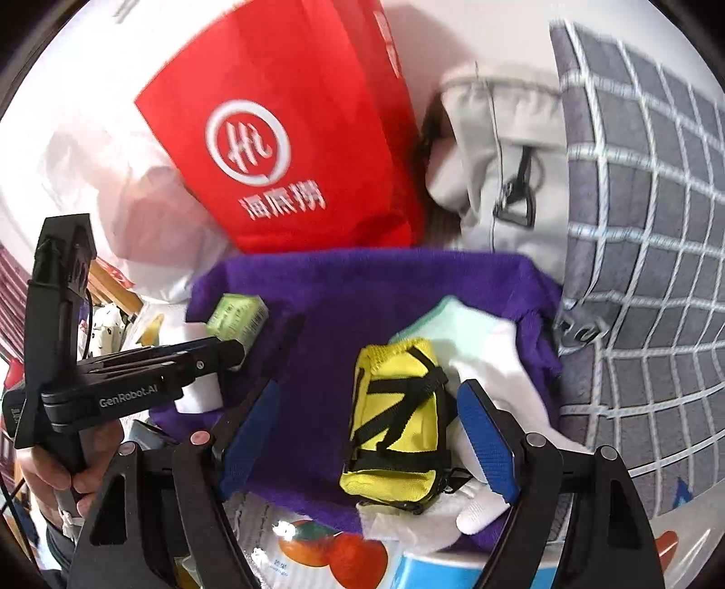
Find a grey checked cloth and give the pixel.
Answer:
(635, 227)

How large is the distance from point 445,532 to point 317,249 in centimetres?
26.2

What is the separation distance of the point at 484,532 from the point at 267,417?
116 millimetres

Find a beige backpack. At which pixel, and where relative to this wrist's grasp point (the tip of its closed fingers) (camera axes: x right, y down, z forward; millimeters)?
(499, 159), offset (95, -147, 40)

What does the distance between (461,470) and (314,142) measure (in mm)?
233

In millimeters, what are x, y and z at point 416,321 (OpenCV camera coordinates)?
(38, 11, 222)

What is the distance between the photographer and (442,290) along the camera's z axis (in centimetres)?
22.8

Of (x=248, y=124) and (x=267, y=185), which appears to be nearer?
(x=248, y=124)

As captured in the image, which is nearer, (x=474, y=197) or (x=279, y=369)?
(x=474, y=197)

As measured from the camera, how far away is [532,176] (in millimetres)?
157

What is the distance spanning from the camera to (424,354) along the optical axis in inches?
6.42

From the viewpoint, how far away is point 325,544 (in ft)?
0.470

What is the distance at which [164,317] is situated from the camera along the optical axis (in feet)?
1.148

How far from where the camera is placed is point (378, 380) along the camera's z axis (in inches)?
6.84

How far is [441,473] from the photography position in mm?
120

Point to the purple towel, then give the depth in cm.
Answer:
(363, 299), 25.3 cm

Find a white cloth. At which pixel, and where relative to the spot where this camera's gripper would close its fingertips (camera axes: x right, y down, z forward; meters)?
[494,363], offset (0.069, -0.006, 0.014)

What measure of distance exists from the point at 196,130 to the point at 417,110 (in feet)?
0.699

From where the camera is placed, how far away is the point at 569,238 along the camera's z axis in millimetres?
123

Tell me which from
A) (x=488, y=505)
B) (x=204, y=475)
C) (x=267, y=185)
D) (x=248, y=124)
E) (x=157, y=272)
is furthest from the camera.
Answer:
(x=157, y=272)

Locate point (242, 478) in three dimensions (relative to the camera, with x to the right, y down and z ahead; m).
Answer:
(-0.037, 0.050, 0.065)
